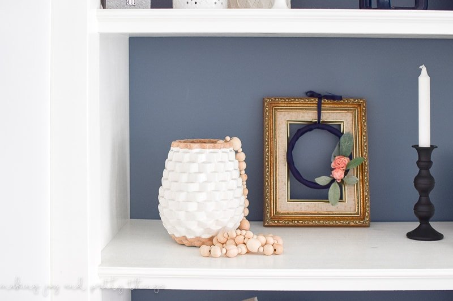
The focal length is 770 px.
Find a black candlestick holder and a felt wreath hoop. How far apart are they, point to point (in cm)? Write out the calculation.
Black candlestick holder: at (424, 199), depth ≈ 151.0 cm
Felt wreath hoop: at (337, 155), depth ≈ 162.9 cm
Offset across the image ≈ 17.6 cm
Depth offset = 162.9 - 151.0 = 11.9 cm
Straight-line distance = √(offset across the image² + depth offset²) = √(17.6² + 11.9²) = 21.2 cm
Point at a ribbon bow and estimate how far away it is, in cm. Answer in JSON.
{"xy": [320, 100], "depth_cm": 164.2}
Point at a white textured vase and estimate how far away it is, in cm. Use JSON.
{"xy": [200, 191], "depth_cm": 142.6}
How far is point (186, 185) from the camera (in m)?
1.428
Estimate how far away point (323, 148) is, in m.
1.671
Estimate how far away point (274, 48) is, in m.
1.671
